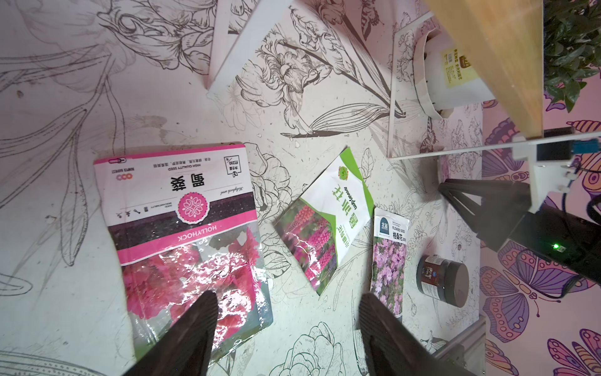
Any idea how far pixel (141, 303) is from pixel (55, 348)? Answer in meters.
Approx. 0.048m

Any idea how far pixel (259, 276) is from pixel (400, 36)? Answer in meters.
Approx. 0.427m

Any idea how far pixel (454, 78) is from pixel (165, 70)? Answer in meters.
Approx. 0.443m

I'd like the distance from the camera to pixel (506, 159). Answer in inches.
Approx. 23.6in

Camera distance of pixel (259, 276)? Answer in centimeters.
Approx. 20.9cm

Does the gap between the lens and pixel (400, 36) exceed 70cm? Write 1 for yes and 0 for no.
0

